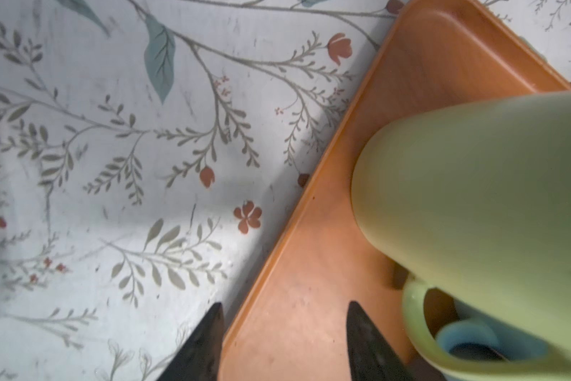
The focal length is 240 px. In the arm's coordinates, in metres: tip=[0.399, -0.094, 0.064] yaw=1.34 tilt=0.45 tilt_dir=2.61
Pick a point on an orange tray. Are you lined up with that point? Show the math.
Orange tray: pixel (452, 57)
Where the gripper would land: (270, 269)
Gap right in the picture: about 0.115 m
Gap up in the picture: about 0.118 m
Picture right, in the arm's axes = (cos(yaw), sin(yaw)) = (cos(1.34), sin(1.34)) = (0.229, 0.973)
Picture up, in the arm's axes = (-sin(yaw), cos(yaw)) = (-0.973, 0.229)
Move = gap right * picture right + gap up * picture up = 0.115 * (0.229, 0.973) + 0.118 * (-0.973, 0.229) = (-0.088, 0.139) m
Goal = tip + move = (0.399, -0.094) + (-0.088, 0.139) = (0.311, 0.045) m
Length of the move = sqrt((-0.088)^2 + 0.139^2) = 0.165 m
Lined up (within 0.02 m)? 0.165 >= 0.02, so no
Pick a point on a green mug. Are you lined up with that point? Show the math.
Green mug: pixel (490, 188)
Where the gripper would land: (270, 269)
Gap right in the picture: about 0.056 m
Gap up in the picture: about 0.049 m
Picture right, in the arm's axes = (cos(yaw), sin(yaw)) = (cos(1.34), sin(1.34)) = (0.229, 0.973)
Picture up, in the arm's axes = (-sin(yaw), cos(yaw)) = (-0.973, 0.229)
Move = gap right * picture right + gap up * picture up = 0.056 * (0.229, 0.973) + 0.049 * (-0.973, 0.229) = (-0.035, 0.066) m
Goal = tip + move = (0.399, -0.094) + (-0.035, 0.066) = (0.364, -0.028) m
Length of the move = sqrt((-0.035)^2 + 0.066^2) = 0.075 m
Lined up (within 0.02 m)? 0.075 >= 0.02, so no
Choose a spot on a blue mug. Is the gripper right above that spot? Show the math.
Blue mug: pixel (476, 338)
Where the gripper would land: (270, 269)
Gap right in the picture: about 0.122 m
Gap up in the picture: about -0.041 m
Picture right, in the arm's axes = (cos(yaw), sin(yaw)) = (cos(1.34), sin(1.34)) = (0.229, 0.973)
Picture up, in the arm's axes = (-sin(yaw), cos(yaw)) = (-0.973, 0.229)
Move = gap right * picture right + gap up * picture up = 0.122 * (0.229, 0.973) + (-0.041) * (-0.973, 0.229) = (0.068, 0.109) m
Goal = tip + move = (0.399, -0.094) + (0.068, 0.109) = (0.467, 0.015) m
Length of the move = sqrt(0.068^2 + 0.109^2) = 0.128 m
Lined up (within 0.02 m)? 0.128 >= 0.02, so no
